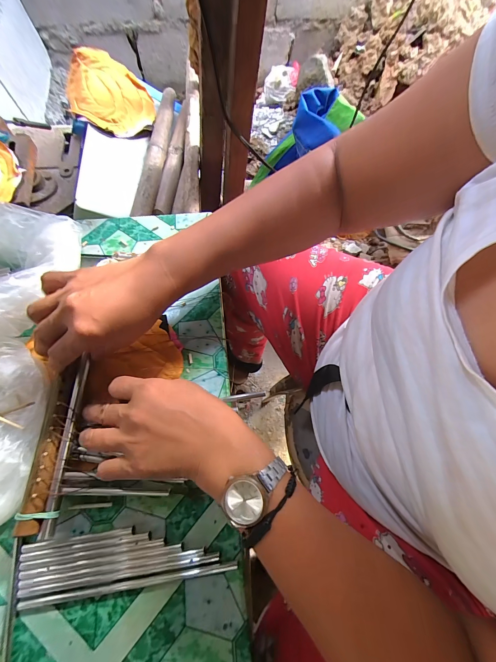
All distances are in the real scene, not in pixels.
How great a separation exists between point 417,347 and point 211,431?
0.167 meters

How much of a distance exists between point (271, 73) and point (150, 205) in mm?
1188

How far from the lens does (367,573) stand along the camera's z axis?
7.11 inches

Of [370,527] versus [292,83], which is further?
[292,83]

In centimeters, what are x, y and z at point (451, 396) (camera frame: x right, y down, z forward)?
(12.4, 4.0, 16.6)

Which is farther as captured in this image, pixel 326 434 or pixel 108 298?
pixel 326 434

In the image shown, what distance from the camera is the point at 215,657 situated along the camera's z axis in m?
0.226

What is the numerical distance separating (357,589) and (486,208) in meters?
0.251

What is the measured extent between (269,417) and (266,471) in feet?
2.278

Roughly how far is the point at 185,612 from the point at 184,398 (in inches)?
7.29

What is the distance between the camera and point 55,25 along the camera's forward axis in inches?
39.37

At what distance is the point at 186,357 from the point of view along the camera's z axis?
1.032 feet

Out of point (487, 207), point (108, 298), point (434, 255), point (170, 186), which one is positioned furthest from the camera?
point (170, 186)

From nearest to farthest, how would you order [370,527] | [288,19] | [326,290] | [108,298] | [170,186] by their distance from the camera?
[108,298]
[370,527]
[326,290]
[170,186]
[288,19]

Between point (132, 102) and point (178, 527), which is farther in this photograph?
point (132, 102)

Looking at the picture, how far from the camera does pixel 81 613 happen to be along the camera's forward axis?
0.236 meters

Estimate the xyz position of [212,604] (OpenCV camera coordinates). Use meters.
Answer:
(-0.031, 0.239, 0.238)

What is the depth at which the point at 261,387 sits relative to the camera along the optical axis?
0.900m

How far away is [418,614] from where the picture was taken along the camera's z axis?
0.552ft

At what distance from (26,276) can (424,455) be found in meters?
0.389

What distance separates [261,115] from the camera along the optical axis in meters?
1.145

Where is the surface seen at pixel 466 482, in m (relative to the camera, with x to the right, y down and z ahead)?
(0.125, 0.087, 0.156)

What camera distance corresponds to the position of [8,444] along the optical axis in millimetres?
250
